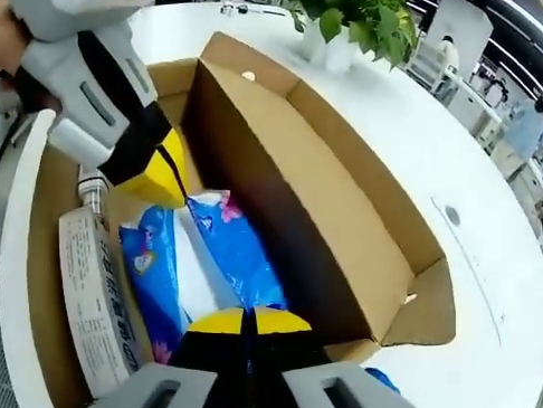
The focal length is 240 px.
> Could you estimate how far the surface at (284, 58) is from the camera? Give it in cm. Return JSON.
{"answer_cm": 49.4}
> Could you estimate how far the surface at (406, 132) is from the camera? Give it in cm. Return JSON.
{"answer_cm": 41.0}
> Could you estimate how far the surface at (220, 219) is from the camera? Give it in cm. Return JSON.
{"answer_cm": 16.1}
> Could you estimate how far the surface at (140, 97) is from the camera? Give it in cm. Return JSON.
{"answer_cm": 11.0}
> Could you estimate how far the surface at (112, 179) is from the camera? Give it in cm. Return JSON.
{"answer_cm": 10.2}
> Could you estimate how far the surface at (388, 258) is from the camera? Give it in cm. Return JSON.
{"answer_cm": 17.1}
